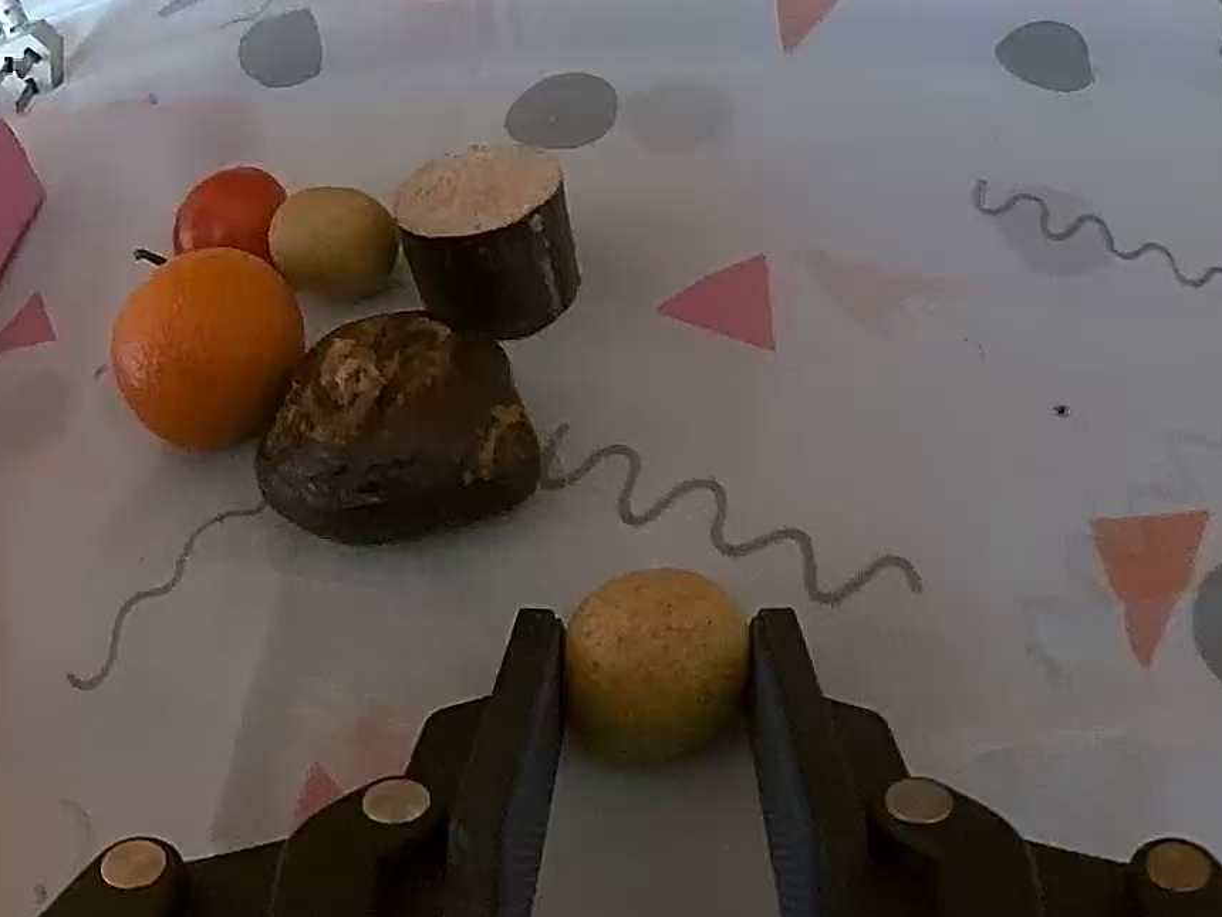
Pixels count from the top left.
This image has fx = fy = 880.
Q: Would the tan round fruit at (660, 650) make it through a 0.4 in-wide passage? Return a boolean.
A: False
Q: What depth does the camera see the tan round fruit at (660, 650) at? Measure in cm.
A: 11 cm
